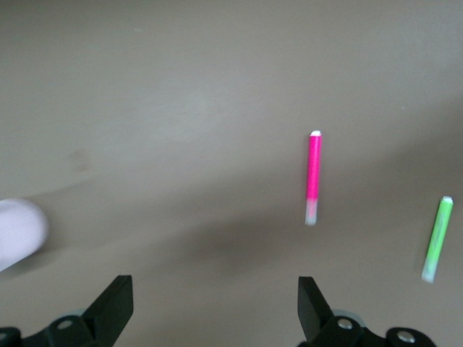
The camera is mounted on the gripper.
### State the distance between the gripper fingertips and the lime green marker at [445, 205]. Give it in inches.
16.7 inches.

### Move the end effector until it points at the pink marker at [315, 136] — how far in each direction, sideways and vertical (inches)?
4.9 inches right and 3.8 inches up.

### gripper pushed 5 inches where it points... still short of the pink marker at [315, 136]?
Yes.

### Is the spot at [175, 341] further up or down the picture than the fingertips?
Down.

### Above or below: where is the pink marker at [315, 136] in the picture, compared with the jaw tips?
Above.

